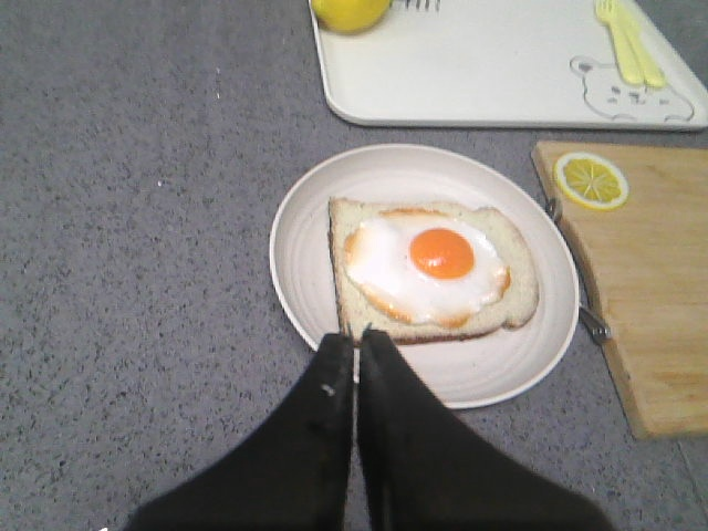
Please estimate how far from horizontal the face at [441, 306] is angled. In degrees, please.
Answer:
6°
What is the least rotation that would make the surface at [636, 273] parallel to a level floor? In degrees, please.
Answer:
2°
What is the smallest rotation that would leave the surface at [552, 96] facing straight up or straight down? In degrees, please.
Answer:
0°
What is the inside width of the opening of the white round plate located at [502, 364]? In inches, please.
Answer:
7.3 inches
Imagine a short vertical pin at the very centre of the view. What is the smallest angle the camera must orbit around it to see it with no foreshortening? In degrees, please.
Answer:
56°
